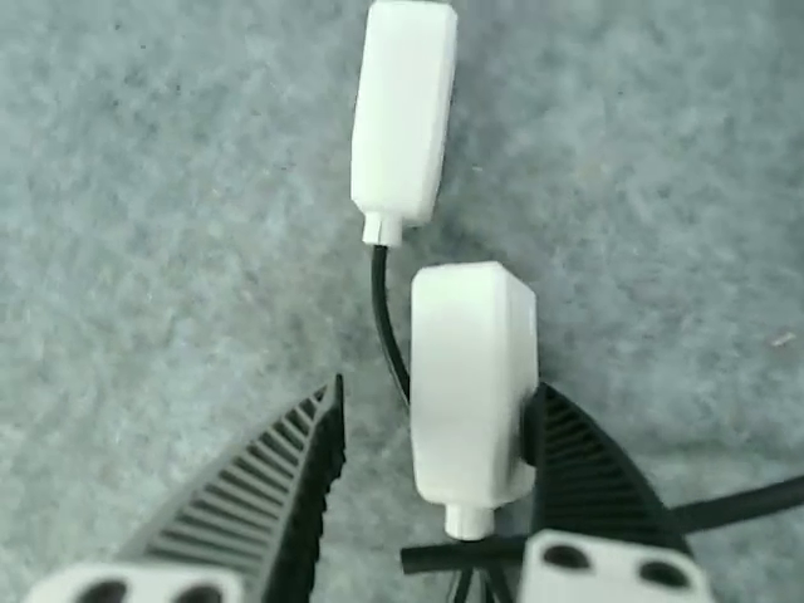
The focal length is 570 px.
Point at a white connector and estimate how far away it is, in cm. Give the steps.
Pixel: (408, 50)
Edge pixels: (355, 117), (445, 128)
Span in the image = sqrt((445 - 355)**2 + (128 - 117)**2) = 91 px
Physical span ~ 2.2 cm
Depth = focal length * physical span / span in the image = 570 * 2.2 / 91 = 13.8 cm
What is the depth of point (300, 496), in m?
0.091
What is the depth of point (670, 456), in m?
0.144
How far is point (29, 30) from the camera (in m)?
0.188
